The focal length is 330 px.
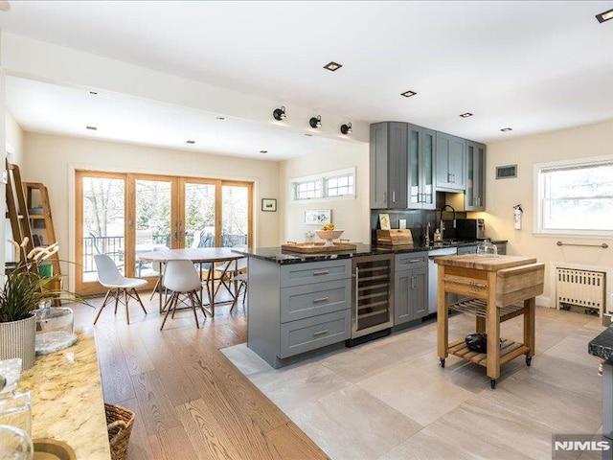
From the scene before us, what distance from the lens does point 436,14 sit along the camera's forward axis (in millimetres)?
2014

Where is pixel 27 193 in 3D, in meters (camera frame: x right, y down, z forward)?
(-3.82, -0.50, 4.50)

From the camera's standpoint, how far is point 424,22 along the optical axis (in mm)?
2094

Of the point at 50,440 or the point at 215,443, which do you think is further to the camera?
the point at 215,443

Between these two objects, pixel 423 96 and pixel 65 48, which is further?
pixel 423 96

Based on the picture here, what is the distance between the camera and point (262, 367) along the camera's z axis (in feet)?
9.05

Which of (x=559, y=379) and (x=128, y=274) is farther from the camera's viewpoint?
(x=128, y=274)

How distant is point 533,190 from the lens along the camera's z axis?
4742 millimetres

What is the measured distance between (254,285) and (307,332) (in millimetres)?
657

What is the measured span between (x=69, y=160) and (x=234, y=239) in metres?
2.94

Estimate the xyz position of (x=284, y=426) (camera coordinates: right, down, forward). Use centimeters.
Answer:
(-13, 118, 198)

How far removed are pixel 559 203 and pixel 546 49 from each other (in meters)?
2.97

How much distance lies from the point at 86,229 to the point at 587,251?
7227 mm

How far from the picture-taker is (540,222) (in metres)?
4.72

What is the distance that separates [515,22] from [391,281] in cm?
237

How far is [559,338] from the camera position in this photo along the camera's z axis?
11.1 feet

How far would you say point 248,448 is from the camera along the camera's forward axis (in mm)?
1792

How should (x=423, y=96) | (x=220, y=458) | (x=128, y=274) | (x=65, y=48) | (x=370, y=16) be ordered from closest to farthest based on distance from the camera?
(x=220, y=458)
(x=370, y=16)
(x=65, y=48)
(x=423, y=96)
(x=128, y=274)

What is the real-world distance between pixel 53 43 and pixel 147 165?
3.26m

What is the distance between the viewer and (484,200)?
5309mm

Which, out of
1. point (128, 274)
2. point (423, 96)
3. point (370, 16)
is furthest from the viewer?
point (128, 274)

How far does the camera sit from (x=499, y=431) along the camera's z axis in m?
1.92

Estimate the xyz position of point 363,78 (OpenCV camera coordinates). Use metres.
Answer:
(0.51, -1.36, 2.94)
